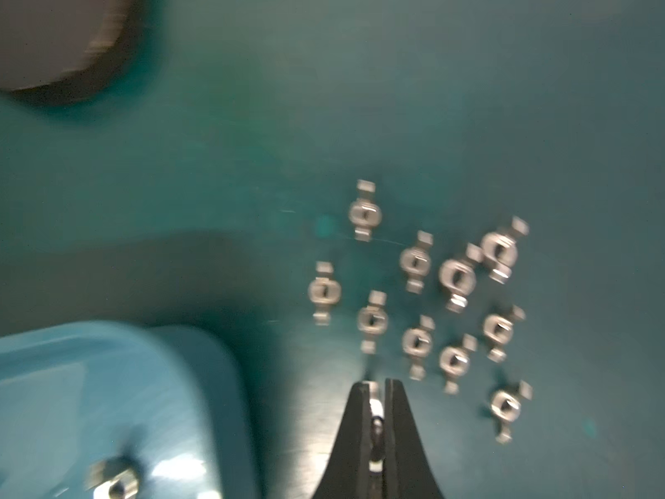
| the point at (x=502, y=273) vs the point at (x=345, y=31) farther | The point at (x=345, y=31). |
| the point at (x=614, y=374) camera distance | 18 centimeters. |
| the point at (x=506, y=408) distance from lens | 18 centimeters. |
| the point at (x=65, y=469) z-depth | 18 centimeters. |
| range to the point at (x=429, y=60) | 22 centimeters. |
| the point at (x=300, y=113) z distance from camera | 21 centimeters. |
| dist the point at (x=300, y=113) to the point at (x=65, y=469) | 26 centimeters. |
| 3D distance between the point at (x=614, y=374) and the point at (x=506, y=408) | 8 centimeters. |
